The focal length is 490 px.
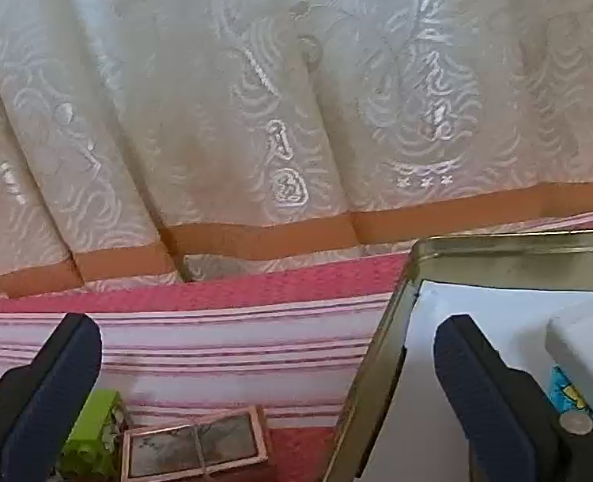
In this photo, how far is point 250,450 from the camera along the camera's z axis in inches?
8.13

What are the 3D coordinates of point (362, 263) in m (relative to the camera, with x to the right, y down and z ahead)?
(0.052, 0.018, 0.379)

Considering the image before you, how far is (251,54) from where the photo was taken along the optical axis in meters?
0.312

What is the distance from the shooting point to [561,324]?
0.584 feet

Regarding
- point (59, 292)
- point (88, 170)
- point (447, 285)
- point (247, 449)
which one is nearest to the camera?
point (247, 449)

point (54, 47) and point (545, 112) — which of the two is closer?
point (54, 47)

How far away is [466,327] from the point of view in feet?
0.347

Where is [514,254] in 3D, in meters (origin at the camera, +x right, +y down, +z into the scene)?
(0.130, 0.010, 0.270)

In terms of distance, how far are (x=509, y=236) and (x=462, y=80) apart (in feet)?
0.406

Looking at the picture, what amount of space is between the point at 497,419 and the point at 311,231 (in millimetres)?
302

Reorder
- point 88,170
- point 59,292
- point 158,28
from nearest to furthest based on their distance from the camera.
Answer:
point 158,28, point 88,170, point 59,292

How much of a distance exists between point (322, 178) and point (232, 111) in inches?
3.26

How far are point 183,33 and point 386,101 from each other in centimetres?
15.5

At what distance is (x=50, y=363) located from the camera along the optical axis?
86 millimetres

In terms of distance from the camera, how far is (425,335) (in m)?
0.269

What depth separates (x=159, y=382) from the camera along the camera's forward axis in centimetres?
28.6

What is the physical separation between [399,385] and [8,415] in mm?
204

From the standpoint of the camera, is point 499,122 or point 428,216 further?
point 428,216

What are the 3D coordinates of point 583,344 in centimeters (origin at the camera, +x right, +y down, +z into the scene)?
(11.1, 4.3, 16.3)

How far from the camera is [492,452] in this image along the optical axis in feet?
0.270

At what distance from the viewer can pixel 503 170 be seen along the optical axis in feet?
1.167

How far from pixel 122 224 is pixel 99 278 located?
66 millimetres

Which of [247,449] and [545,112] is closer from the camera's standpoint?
[247,449]
